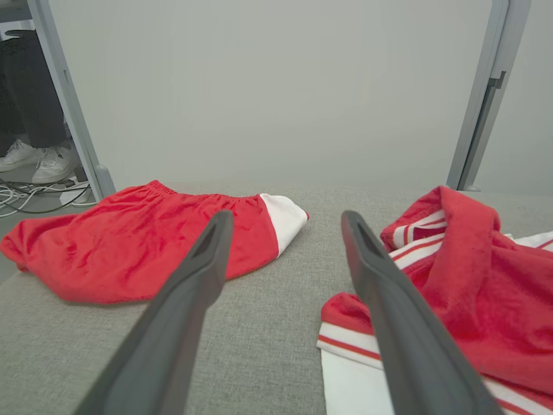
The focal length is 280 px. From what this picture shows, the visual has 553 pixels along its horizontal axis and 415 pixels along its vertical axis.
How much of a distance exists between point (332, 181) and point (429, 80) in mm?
309

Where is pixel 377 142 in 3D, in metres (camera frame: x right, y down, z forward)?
(0.237, -0.152, 0.644)

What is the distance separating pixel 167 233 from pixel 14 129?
1606 millimetres

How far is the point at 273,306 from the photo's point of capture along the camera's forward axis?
0.228 m

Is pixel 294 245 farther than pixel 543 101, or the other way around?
pixel 543 101

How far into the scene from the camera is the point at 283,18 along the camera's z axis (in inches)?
22.11

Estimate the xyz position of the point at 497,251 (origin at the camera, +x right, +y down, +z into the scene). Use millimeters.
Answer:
(158, 32, 190)

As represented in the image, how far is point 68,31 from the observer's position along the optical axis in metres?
0.671

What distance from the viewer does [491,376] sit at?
161mm

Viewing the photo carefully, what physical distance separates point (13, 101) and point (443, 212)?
5.575 feet

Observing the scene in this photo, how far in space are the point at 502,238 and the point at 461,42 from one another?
0.505 meters

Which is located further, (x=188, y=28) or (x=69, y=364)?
(x=188, y=28)

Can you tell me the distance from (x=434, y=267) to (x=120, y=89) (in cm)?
80.3

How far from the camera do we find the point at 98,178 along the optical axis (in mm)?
890

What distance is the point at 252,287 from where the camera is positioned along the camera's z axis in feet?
0.809

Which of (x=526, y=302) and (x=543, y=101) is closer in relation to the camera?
(x=526, y=302)

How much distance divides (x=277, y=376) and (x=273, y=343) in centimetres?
2.2

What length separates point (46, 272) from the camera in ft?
0.850

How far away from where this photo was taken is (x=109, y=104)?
2.458 ft

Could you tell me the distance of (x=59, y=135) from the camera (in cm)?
127.9

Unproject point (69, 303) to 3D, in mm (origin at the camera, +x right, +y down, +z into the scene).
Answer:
(-178, 83, 254)

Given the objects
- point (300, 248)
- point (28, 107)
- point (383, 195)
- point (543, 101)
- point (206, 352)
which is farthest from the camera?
point (28, 107)

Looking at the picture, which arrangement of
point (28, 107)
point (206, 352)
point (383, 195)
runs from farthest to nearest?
point (28, 107), point (383, 195), point (206, 352)
